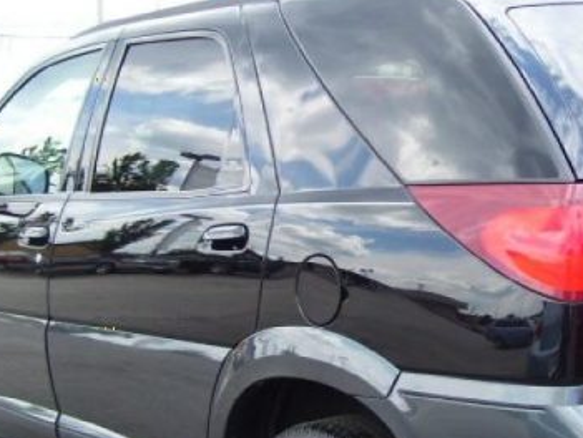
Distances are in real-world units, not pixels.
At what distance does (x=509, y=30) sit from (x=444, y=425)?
94 cm

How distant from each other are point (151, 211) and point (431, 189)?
1087 millimetres

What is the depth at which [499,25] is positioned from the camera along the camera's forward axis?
271 cm

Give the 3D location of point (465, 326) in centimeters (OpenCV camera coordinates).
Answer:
(38, 23, 249)

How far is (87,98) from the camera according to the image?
4.00 metres

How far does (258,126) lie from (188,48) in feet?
1.65

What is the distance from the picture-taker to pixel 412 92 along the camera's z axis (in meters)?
2.80

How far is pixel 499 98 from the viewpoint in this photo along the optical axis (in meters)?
2.59

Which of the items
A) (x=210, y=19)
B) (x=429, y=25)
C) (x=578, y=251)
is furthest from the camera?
(x=210, y=19)

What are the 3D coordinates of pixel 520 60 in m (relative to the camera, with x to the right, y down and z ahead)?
(0.53, -0.37, 2.62)

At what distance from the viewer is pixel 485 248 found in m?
2.50

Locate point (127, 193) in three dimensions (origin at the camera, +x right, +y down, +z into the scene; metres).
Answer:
(-0.50, -0.08, 3.64)

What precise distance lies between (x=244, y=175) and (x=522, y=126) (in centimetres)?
93

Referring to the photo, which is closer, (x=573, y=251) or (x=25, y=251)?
(x=573, y=251)

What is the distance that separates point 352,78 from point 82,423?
1545mm

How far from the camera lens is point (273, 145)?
3.13 meters

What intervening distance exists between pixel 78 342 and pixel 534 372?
1797 millimetres

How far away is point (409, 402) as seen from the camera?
2582 mm

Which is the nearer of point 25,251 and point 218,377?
point 218,377

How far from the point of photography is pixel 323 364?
278 centimetres

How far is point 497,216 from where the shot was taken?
8.18ft

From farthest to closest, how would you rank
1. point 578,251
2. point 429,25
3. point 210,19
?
1. point 210,19
2. point 429,25
3. point 578,251
